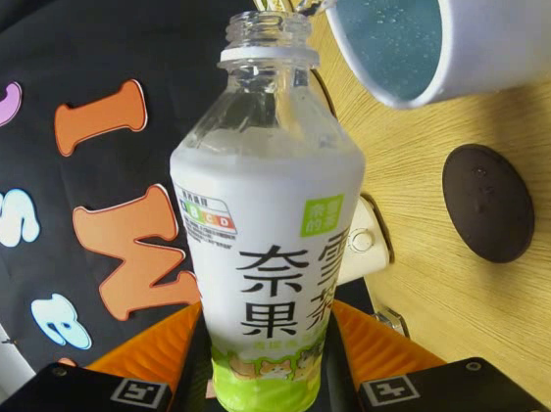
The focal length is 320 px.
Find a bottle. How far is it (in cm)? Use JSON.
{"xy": [265, 160], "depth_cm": 7.8}
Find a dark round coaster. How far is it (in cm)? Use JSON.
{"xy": [487, 199], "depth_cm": 20.2}
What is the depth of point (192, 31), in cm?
79.5
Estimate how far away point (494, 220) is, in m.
0.196
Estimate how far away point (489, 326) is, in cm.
21.0
